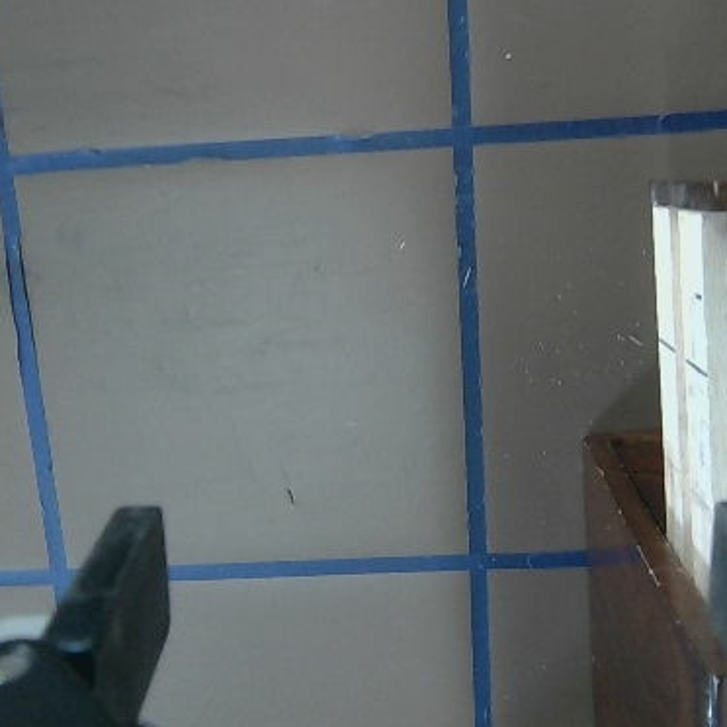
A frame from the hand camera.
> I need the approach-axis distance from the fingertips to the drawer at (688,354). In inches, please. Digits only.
6.5
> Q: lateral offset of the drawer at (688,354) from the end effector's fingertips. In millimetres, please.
96 right
